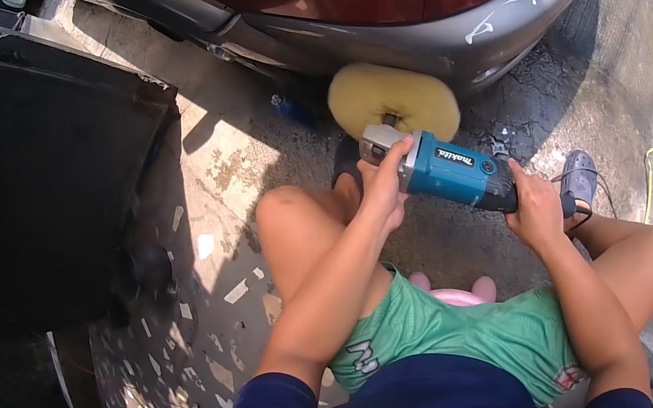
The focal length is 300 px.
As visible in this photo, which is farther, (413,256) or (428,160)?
(413,256)

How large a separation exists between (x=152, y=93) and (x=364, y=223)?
4.022 ft

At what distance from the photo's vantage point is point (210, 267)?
1.189 m

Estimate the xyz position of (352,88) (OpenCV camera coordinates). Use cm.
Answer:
(4.0, -19.5, 48.4)

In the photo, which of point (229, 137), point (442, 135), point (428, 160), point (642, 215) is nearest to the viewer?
point (428, 160)

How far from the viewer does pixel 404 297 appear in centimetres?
48.0

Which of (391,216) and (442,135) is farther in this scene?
(442,135)

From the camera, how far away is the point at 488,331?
425 mm

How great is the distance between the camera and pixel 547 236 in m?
0.360

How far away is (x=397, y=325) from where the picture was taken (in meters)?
0.449

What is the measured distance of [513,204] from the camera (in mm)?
409

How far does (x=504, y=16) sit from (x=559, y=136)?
24.60 inches

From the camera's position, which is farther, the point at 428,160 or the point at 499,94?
the point at 499,94

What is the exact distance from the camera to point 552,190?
371mm

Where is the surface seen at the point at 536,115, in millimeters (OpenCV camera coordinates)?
(623, -270, 721)

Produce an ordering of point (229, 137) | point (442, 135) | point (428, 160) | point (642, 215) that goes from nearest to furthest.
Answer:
1. point (428, 160)
2. point (442, 135)
3. point (642, 215)
4. point (229, 137)

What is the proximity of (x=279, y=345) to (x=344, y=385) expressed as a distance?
195mm

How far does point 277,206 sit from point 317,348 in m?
0.216

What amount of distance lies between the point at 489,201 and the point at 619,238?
0.294 m

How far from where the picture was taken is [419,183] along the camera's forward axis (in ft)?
1.450

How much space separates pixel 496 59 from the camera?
45.1 centimetres

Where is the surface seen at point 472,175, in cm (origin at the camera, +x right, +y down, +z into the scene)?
(21.6, -4.3, 41.4)

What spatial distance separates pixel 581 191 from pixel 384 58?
651mm
